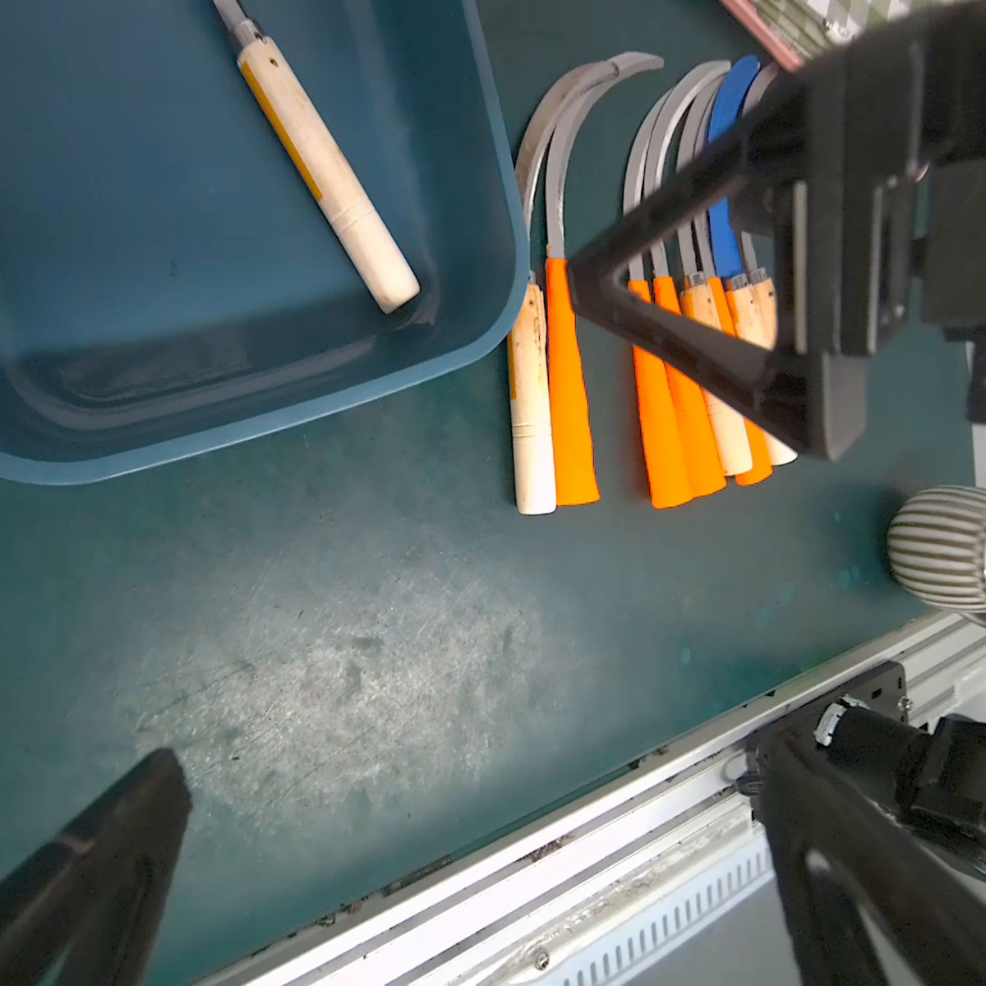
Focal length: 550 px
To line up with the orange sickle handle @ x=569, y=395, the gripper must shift right.
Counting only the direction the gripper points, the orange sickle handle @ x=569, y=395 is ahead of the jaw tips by 26.5 centimeters.
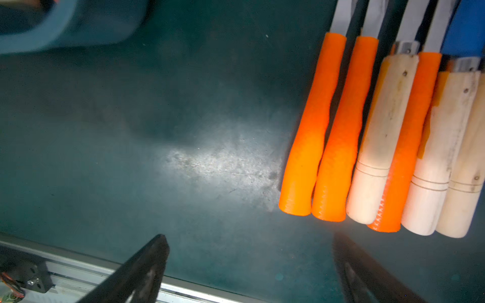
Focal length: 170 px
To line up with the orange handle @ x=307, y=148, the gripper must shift right.
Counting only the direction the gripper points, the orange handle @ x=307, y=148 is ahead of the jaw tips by 6.6 centimeters.
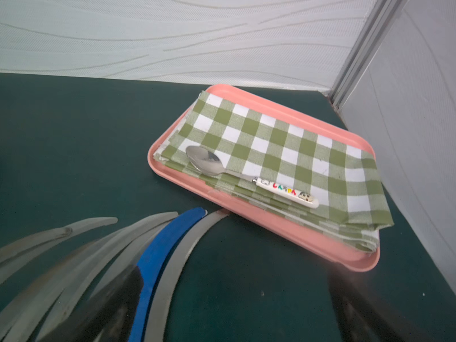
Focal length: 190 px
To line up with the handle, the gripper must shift right.
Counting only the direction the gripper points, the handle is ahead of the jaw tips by 14.2 centimeters.
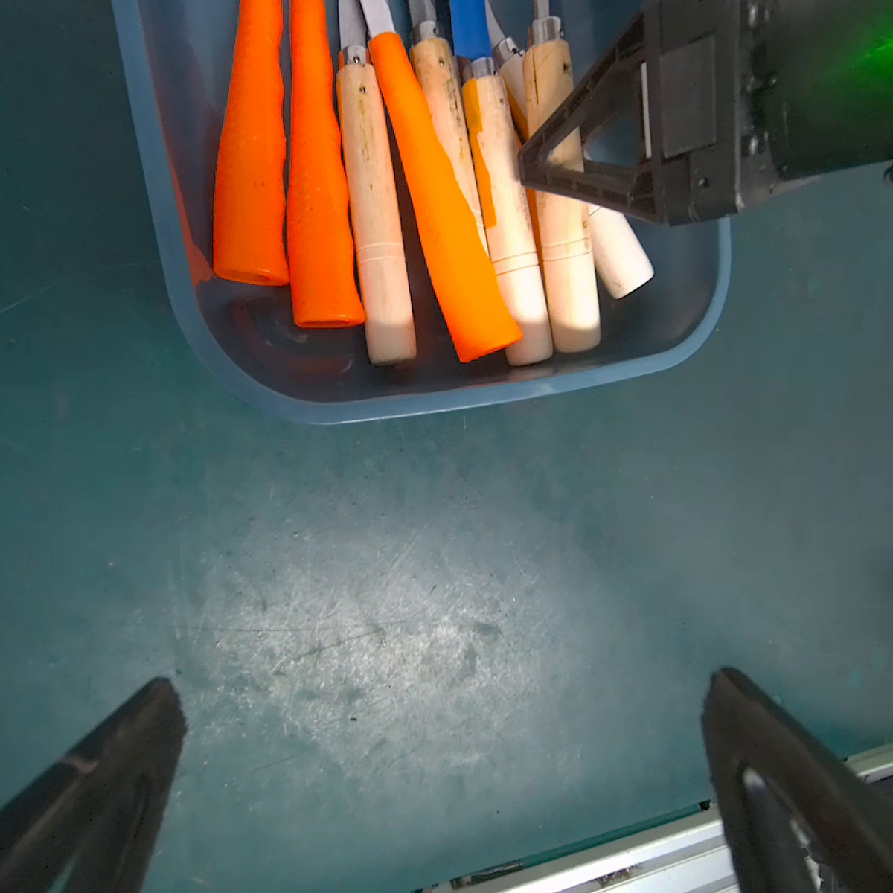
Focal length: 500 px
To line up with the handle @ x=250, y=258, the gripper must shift left.
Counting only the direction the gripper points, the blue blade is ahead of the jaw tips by 23.2 centimeters.
